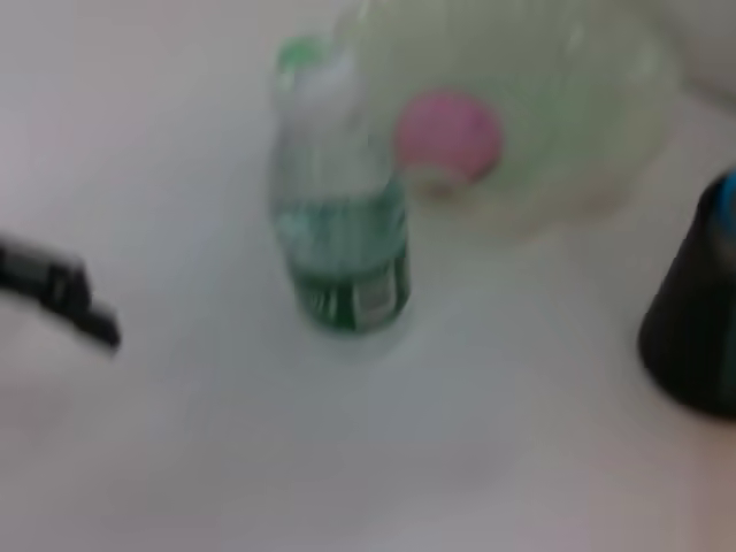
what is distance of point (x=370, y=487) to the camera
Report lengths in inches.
12.9 in.
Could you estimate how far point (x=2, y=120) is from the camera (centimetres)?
51.2 cm.
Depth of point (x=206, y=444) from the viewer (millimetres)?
345 mm.
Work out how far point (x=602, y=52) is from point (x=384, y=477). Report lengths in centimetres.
30.9 cm.
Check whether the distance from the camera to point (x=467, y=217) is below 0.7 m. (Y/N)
Y.
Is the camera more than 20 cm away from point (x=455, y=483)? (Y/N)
Y.
